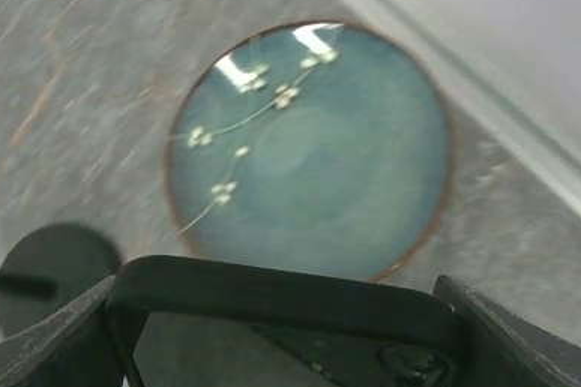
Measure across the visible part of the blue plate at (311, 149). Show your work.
Actual span ≈ 21.0 cm
Edge pixels: (172, 127), (450, 165)
Span in pixels = sqrt((450 - 172)^2 + (165 - 127)^2) = 281 px
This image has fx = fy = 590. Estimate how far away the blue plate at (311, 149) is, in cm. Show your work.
Distance from the camera = focal length * actual span / span in pixels = 590 * 21.0 / 281 = 44.1 cm
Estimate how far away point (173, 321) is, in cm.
11.9
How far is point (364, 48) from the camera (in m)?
0.436
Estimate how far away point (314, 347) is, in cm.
12.1
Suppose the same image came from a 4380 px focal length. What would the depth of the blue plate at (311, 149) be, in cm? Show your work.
Distance from the camera = focal length * actual span / span in pixels = 4380 * 21.0 / 281 = 327.3 cm
